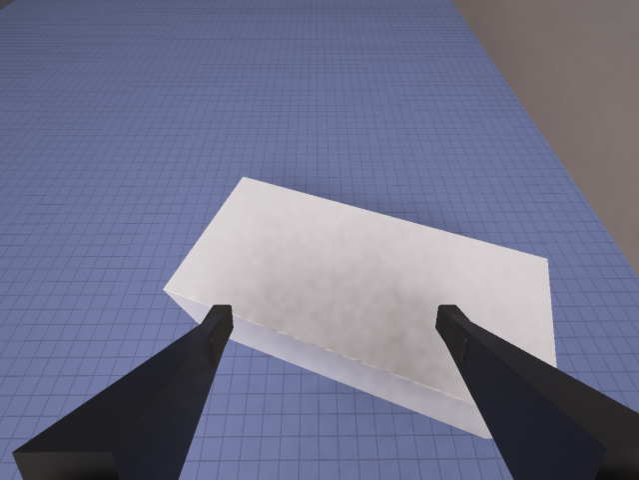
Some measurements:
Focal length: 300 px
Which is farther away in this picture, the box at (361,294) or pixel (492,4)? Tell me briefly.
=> It's pixel (492,4).
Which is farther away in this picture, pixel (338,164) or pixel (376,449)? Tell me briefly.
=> It's pixel (338,164).
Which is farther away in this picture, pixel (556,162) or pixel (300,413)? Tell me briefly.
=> It's pixel (556,162).
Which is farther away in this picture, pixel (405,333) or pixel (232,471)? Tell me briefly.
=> It's pixel (232,471).
